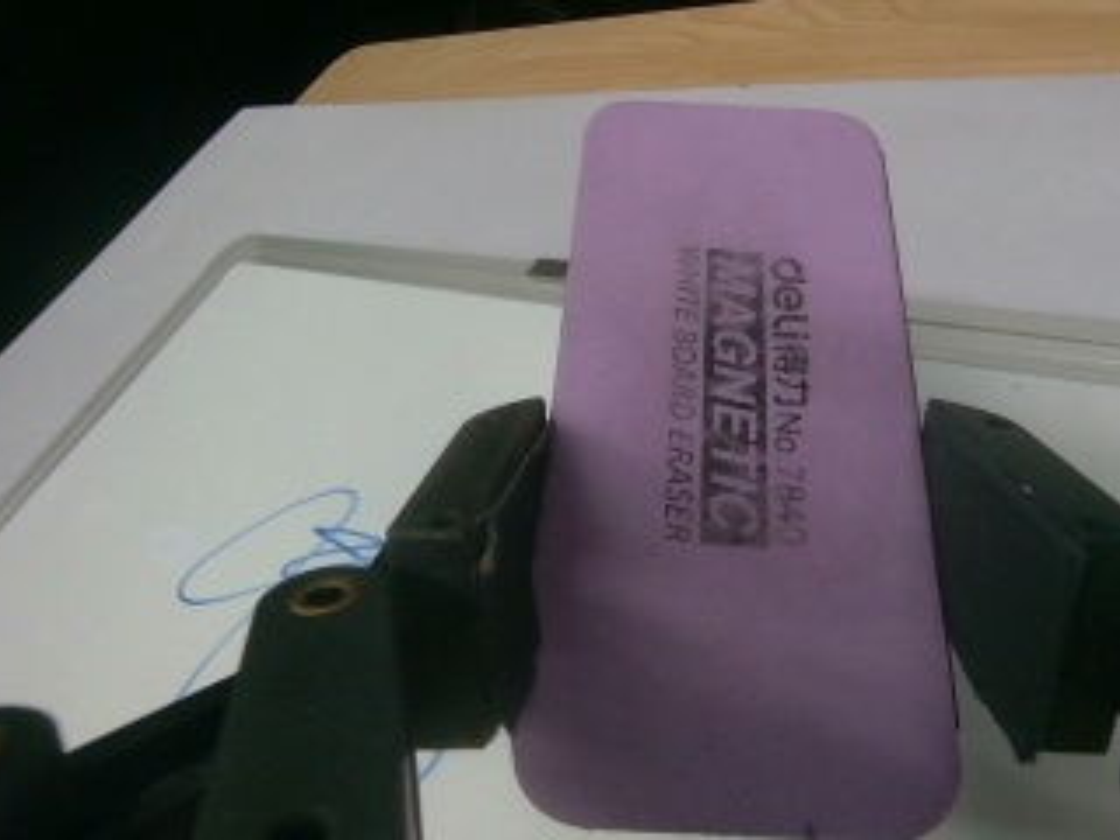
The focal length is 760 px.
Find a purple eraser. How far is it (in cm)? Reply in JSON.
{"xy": [736, 708], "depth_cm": 8.3}
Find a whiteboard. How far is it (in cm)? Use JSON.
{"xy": [229, 481], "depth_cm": 27.4}
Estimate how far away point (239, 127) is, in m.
0.509
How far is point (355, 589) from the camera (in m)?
0.067
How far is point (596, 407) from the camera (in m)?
0.097
